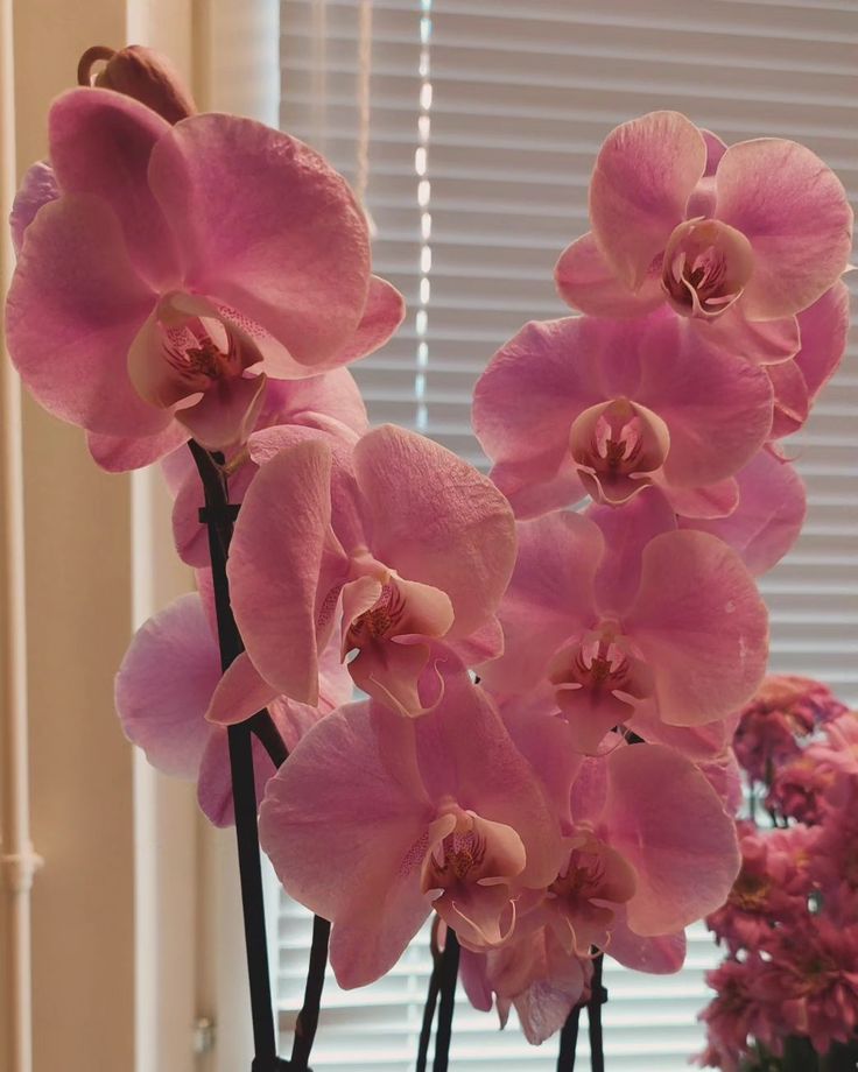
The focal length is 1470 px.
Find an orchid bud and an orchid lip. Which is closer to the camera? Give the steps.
Orchid bud: at (140, 78), depth ≈ 35.2 cm
Orchid lip: at (618, 449), depth ≈ 38.9 cm
Compare the depths: 35.2 < 38.9
Closer to the camera: orchid bud
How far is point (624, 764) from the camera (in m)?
0.406
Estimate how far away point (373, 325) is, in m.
0.376
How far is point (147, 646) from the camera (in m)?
0.434
